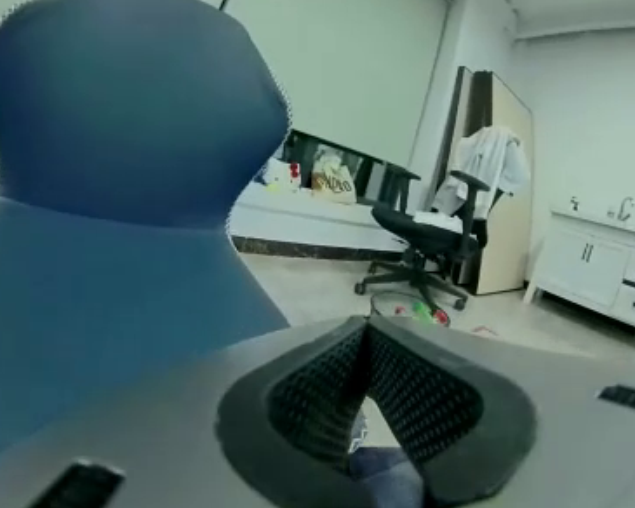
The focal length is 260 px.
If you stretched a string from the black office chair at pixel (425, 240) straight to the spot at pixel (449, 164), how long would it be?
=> I get 1.07 metres.
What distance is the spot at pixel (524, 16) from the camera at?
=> About 1.52 metres.
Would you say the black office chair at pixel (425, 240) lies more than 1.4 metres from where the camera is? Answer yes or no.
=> No
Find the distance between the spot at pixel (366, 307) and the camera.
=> Its depth is about 1.29 metres.
